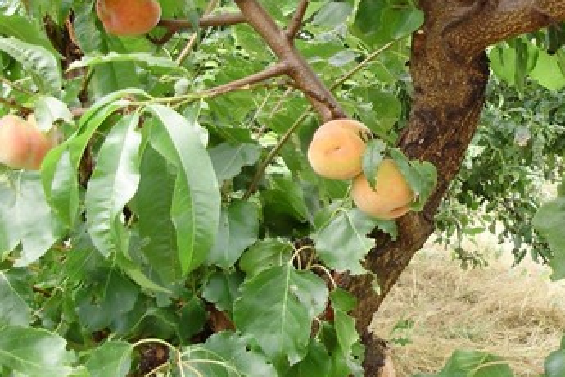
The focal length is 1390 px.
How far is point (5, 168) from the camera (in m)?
1.186
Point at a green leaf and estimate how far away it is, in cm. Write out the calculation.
Position in the image: (189, 186)
Edge pixels: (172, 110), (202, 261)
Size in the image = sqrt((202 - 172)^2 + (261 - 110)^2) = 154 px
Physical size: about 11.2 cm
Depth = focal length * physical size / size in the image = 1390 * 11.2 / 154 = 101.1 cm
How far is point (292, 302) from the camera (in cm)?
121.1
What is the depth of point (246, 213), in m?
1.290
